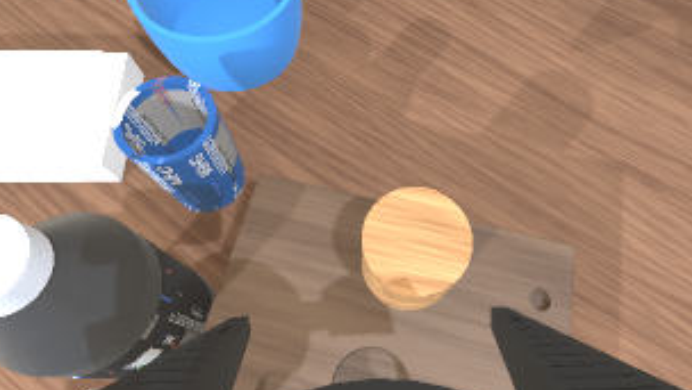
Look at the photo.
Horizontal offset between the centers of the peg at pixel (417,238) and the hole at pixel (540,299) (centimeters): 7
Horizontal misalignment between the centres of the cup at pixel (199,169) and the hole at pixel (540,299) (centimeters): 21
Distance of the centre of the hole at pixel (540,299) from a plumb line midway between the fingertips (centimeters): 9
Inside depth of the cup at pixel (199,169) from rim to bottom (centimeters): 8
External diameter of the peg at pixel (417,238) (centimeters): 5
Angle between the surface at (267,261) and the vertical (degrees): 90
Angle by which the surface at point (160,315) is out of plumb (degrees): 0
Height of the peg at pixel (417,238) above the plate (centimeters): 4
